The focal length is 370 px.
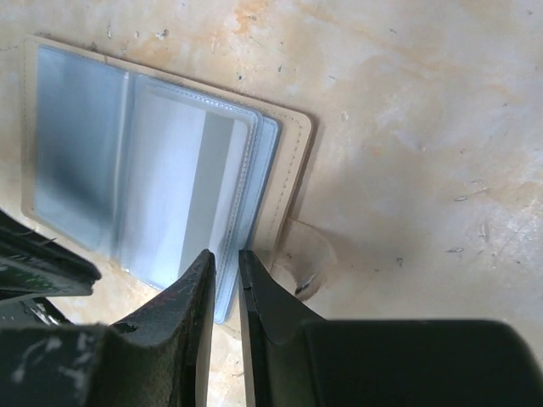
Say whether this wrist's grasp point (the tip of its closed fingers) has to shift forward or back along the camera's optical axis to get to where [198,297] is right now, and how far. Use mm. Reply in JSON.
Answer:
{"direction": "back", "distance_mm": 52}

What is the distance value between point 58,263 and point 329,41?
139 mm

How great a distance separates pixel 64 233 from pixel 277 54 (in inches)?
6.36

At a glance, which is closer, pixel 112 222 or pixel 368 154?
pixel 368 154

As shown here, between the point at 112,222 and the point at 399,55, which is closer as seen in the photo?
the point at 399,55

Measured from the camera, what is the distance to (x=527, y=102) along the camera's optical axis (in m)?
0.110

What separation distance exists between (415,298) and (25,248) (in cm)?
15.4

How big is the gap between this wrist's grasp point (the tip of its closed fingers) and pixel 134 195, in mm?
62

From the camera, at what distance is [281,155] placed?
14.2 cm

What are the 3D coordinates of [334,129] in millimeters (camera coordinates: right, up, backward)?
(22, 26, -133)

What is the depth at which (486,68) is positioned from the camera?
4.40 inches

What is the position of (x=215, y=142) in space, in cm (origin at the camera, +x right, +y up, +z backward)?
(-2.3, 2.5, -15.0)

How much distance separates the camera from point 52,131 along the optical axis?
0.621 feet

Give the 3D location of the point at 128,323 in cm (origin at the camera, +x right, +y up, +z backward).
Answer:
(-3.0, -2.5, -7.4)

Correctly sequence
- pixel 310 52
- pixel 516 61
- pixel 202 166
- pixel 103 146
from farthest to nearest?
pixel 103 146 → pixel 202 166 → pixel 310 52 → pixel 516 61

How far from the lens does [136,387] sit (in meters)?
0.042

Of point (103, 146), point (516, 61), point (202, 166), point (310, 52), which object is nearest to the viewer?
point (516, 61)

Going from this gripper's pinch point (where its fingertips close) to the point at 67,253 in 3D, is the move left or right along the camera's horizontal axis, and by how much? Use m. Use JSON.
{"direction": "left", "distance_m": 0.073}

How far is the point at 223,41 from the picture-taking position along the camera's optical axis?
5.58 inches

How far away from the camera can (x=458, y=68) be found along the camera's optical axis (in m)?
0.114

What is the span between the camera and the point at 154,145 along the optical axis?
16.3 centimetres

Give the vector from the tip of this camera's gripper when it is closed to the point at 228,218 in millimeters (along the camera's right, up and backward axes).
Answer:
(-1, 15, -8)

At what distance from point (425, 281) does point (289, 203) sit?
56 mm

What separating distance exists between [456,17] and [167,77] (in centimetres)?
10.8

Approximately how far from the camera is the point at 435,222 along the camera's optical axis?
4.99 inches
